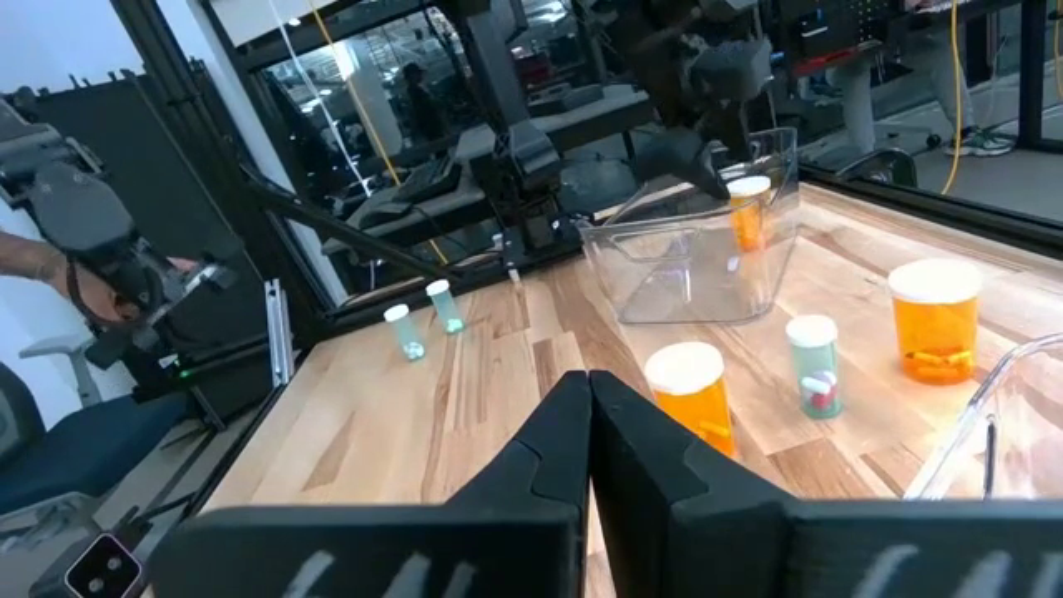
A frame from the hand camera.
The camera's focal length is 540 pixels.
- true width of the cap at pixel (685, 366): 5 cm
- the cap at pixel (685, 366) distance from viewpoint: 32 cm
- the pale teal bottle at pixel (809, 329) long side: 7 cm
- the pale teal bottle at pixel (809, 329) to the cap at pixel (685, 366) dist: 8 cm
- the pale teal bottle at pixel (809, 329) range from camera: 32 cm
